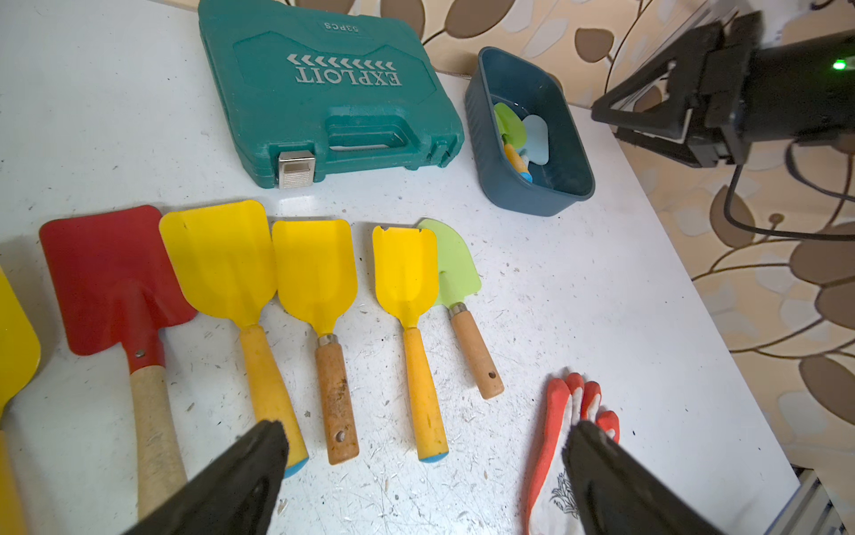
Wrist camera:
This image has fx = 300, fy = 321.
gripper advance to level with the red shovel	4.6 inches
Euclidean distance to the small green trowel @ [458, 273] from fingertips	9.8 inches
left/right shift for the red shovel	left by 8.5 inches
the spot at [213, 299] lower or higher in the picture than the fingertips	higher
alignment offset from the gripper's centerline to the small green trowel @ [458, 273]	right by 1.5 inches; down by 2.8 inches
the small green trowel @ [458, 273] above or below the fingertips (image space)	above
